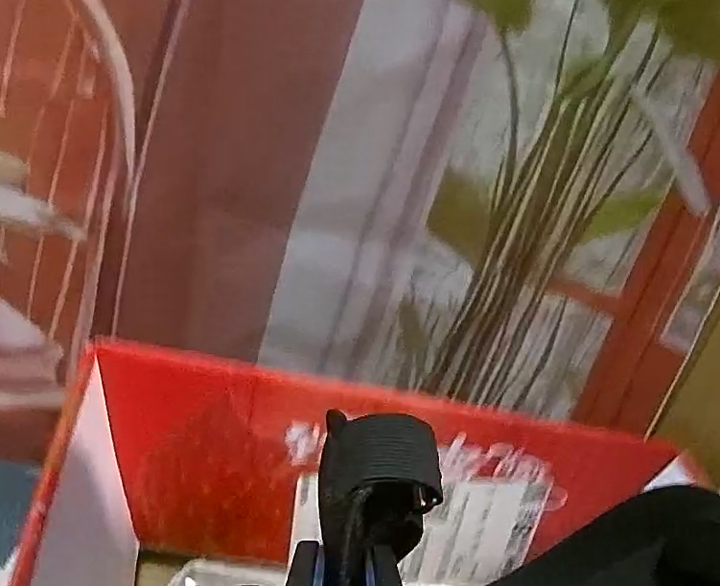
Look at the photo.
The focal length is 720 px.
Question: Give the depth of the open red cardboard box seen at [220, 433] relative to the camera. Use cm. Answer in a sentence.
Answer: Measured from the camera, the open red cardboard box seen at [220, 433] is 31.0 centimetres away.

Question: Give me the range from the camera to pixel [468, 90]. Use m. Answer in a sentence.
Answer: In camera coordinates, pixel [468, 90] has a depth of 0.468 metres.

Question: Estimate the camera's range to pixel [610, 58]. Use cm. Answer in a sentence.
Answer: The distance from the camera to pixel [610, 58] is 47.3 centimetres.

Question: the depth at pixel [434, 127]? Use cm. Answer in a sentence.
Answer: Pixel [434, 127] lies at roughly 47.7 centimetres from the camera.

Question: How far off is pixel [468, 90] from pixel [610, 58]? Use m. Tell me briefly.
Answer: Straight-line distance, pixel [610, 58] to pixel [468, 90]: 0.110 metres.

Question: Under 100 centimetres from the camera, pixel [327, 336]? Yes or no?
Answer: Yes

